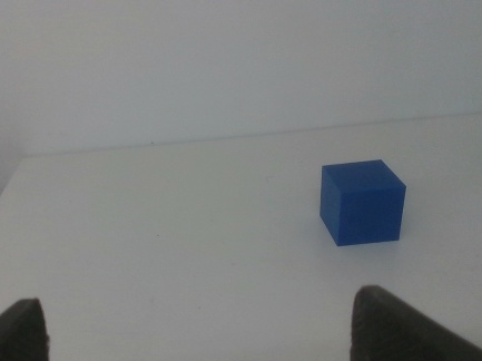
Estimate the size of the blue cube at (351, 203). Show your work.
Physical size ≈ 6.5 cm
Opposite edges: (321, 206), (403, 198)
Size in the image = √((403 − 321)² + (206 − 198)²) = 82 px
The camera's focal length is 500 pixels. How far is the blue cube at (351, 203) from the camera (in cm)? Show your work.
Depth = focal length × physical size ÷ size in the image = 500 × 6.5 ÷ 82 = 39.6 cm
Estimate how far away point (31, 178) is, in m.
0.58
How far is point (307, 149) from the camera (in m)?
0.57
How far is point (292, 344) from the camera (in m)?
0.32
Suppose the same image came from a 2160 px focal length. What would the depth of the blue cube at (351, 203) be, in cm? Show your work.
Depth = focal length × physical size ÷ size in the image = 2160 × 6.5 ÷ 82 = 171.2 cm
